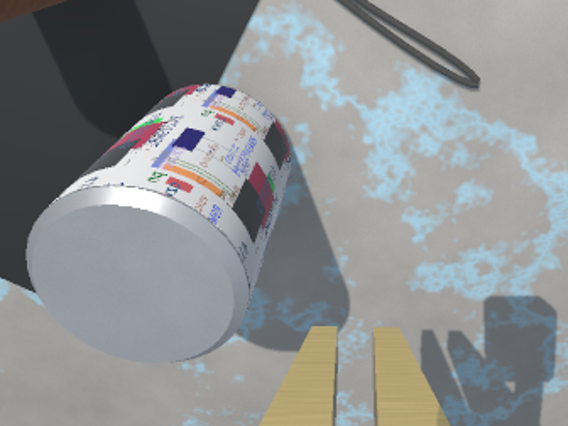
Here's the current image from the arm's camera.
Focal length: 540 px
The planar move that aligns the end effector with the can at [166, 229] is 5.8 centimetres left and 1.0 centimetres up.
The lateral shift required before the jaws line up with point [289, 71] is 3.1 centimetres left.
For the fingers to line up with point [526, 10], the hand should shift 7.5 centimetres right.
Looking down the gripper's axis, the fingertips are behind the can at [166, 229] by 3.9 centimetres.
The fingertips would draw level with point [289, 71] after a forward move of 14.9 centimetres.
